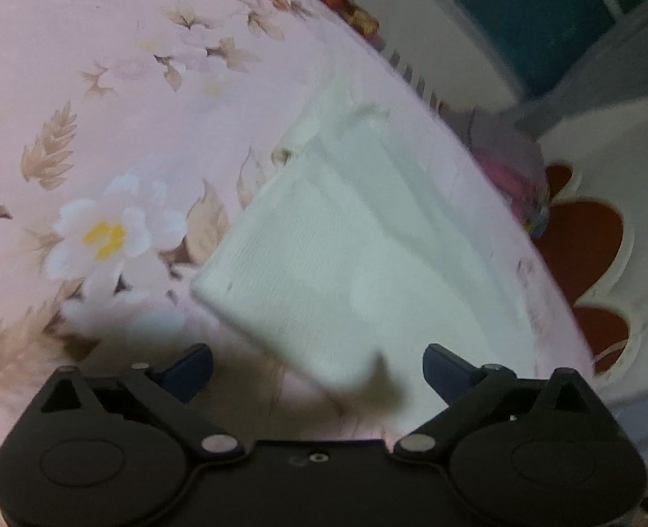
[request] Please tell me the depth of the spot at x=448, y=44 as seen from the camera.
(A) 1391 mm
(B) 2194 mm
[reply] A
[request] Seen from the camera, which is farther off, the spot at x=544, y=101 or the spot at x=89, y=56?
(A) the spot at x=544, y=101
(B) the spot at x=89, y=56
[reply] A
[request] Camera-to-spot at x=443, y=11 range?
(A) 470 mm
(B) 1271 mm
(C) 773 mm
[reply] B
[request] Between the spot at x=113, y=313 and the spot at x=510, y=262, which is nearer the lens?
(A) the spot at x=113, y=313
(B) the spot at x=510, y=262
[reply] A
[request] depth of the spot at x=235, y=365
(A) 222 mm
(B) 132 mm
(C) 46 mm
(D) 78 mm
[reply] B
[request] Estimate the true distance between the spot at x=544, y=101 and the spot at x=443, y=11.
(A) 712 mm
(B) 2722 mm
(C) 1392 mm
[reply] A
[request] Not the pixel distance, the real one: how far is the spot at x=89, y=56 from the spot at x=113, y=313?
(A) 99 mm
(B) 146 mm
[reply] B
